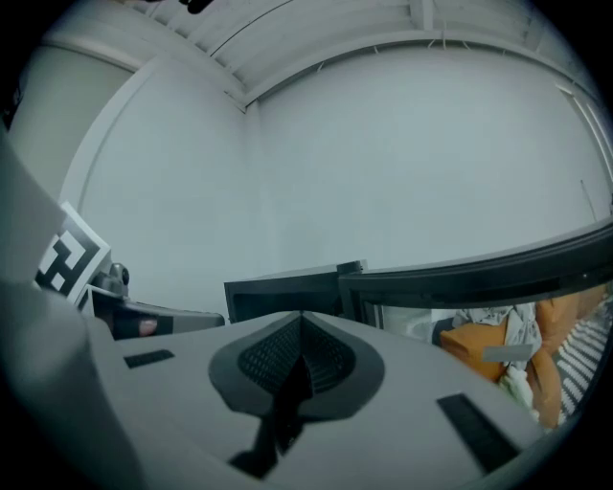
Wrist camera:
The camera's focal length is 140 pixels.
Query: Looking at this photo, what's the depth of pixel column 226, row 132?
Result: about 90.1 cm
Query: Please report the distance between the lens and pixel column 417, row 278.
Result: about 10.7 cm
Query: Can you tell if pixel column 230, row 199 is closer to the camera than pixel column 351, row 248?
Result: nope
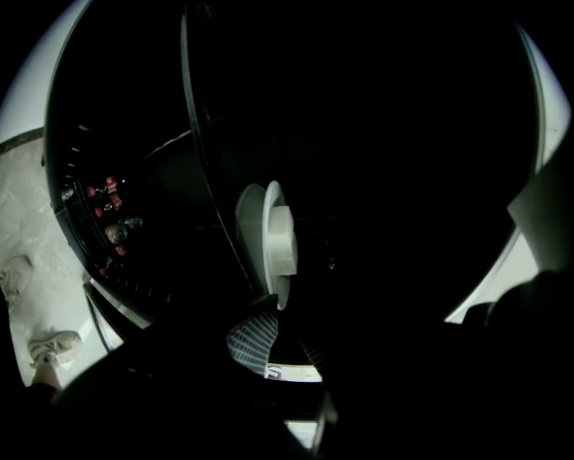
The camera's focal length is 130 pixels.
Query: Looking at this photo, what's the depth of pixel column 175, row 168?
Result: about 29.5 cm
